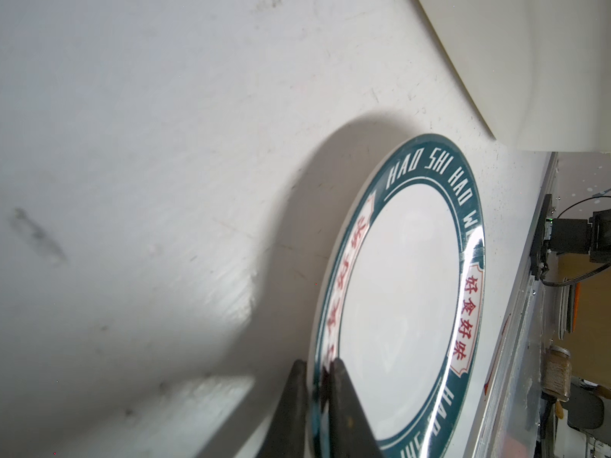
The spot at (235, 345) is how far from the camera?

Estimated at 83 millimeters.

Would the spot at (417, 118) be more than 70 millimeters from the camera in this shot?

Yes.

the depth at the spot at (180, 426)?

The camera is 74 millimeters from the spot at (180, 426).

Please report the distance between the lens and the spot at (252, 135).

The camera is 76 millimeters from the spot at (252, 135).

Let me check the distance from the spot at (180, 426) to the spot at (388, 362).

The distance is about 95 millimeters.

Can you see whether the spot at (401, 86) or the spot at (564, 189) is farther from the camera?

I think the spot at (564, 189).

